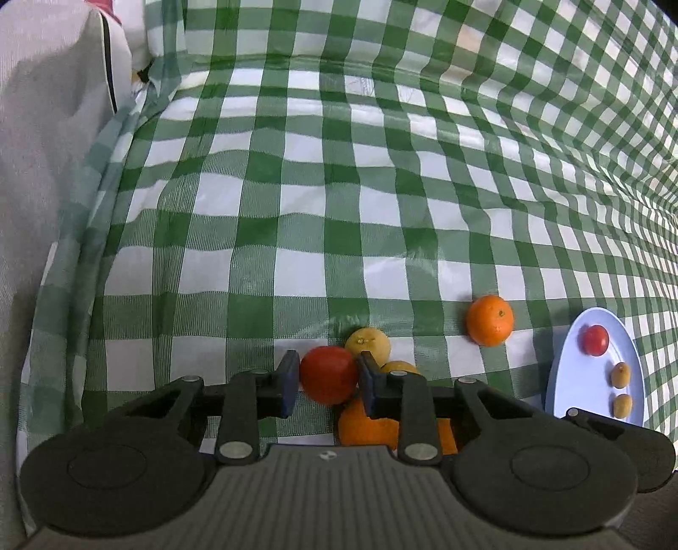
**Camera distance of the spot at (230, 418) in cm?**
7 cm

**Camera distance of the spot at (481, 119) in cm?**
33 cm

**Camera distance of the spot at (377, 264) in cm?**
22 cm

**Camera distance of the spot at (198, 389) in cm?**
9 cm

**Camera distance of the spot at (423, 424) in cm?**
7 cm

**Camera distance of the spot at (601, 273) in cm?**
28 cm

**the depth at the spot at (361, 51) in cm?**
29 cm

